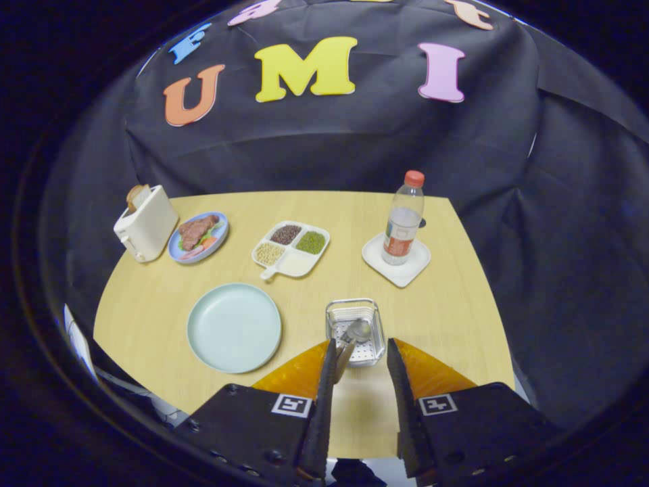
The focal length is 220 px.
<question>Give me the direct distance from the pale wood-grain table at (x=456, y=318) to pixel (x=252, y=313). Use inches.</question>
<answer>15 inches</answer>
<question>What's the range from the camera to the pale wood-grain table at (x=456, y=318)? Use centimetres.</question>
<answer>33 centimetres</answer>
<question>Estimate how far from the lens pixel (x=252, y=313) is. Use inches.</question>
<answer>15 inches</answer>
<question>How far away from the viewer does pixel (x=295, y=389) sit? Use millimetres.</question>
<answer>77 millimetres</answer>
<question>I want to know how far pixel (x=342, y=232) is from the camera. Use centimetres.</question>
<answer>56 centimetres</answer>
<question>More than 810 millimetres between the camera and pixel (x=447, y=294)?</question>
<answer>Nope</answer>
